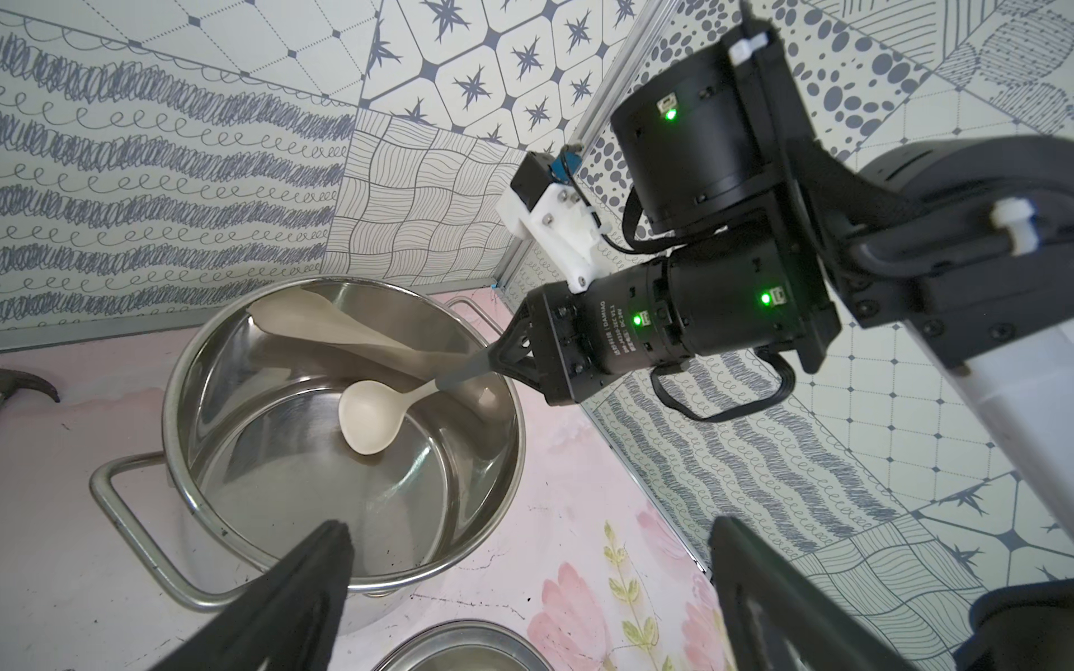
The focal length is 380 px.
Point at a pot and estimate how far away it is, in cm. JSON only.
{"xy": [266, 471], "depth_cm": 37.4}
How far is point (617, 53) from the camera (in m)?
0.606
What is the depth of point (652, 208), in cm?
17.7
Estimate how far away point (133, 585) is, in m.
0.287
